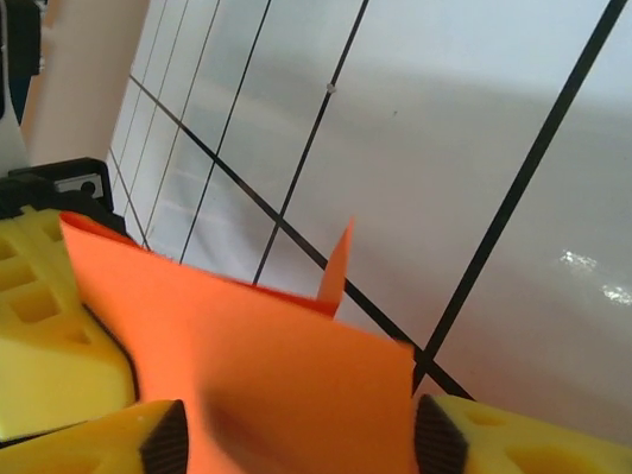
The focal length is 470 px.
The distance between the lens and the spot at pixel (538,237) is 0.107 m.
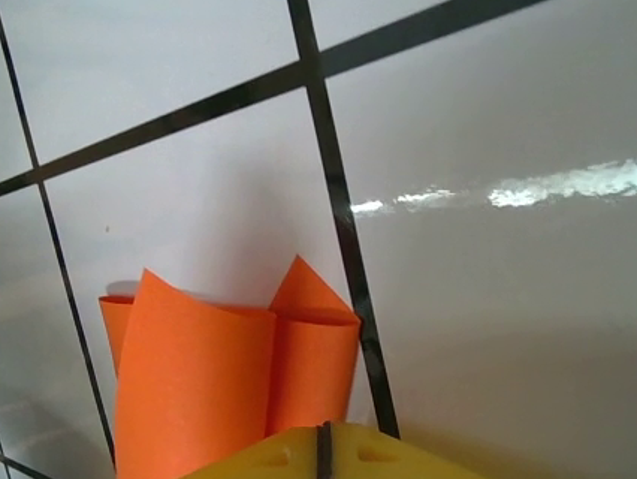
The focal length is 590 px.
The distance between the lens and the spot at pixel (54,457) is 0.195 m.
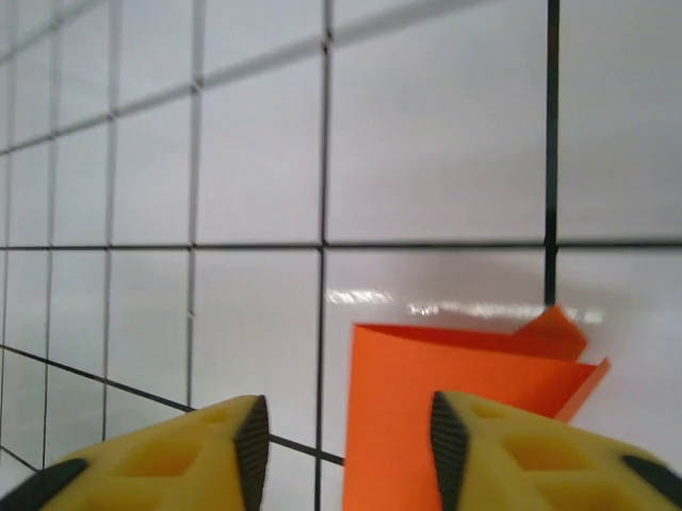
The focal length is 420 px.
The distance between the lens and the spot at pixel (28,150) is 0.399 m.
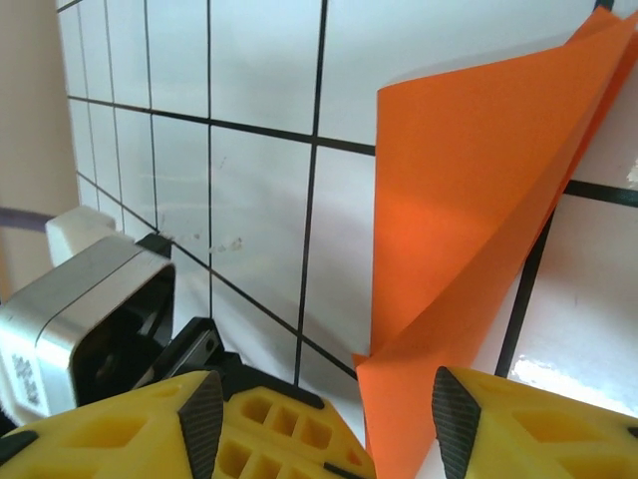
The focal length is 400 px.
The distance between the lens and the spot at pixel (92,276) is 0.107 m.
